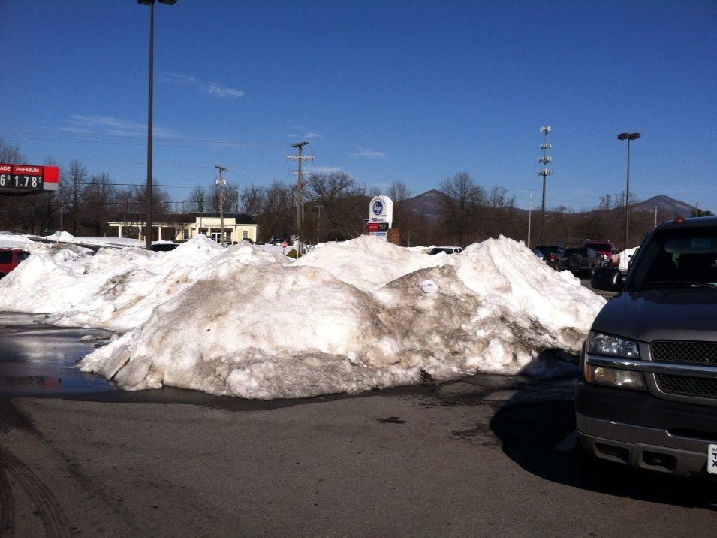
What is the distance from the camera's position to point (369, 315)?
31.6ft

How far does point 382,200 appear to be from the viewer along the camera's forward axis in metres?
21.2

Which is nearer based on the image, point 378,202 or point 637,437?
point 637,437

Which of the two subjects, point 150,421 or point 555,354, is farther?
point 555,354

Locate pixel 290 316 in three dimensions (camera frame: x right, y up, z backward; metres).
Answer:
(-0.97, -0.68, -9.23)

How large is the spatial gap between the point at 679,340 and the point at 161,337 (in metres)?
6.88

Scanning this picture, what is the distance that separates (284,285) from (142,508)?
565cm

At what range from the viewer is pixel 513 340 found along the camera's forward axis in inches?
389

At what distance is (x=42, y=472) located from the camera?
17.4 feet

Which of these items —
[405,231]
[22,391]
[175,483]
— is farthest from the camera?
[405,231]

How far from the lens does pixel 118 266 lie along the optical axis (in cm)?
1950

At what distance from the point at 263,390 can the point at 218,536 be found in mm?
3754

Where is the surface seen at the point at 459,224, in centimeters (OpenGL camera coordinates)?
(1192, 529, -7681)

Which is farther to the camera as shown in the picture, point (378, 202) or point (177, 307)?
point (378, 202)

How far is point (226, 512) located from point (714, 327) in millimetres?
3430

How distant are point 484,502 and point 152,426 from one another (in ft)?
12.0

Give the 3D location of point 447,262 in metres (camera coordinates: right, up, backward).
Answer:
(1.60, 0.12, -11.73)

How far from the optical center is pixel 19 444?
239 inches

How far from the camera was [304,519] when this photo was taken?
14.3ft

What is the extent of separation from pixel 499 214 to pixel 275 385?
7288 cm

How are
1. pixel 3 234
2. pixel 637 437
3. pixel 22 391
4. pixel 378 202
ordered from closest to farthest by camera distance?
pixel 637 437
pixel 22 391
pixel 378 202
pixel 3 234

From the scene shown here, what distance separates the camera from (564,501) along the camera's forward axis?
15.2 feet

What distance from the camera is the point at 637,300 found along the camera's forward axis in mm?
4862
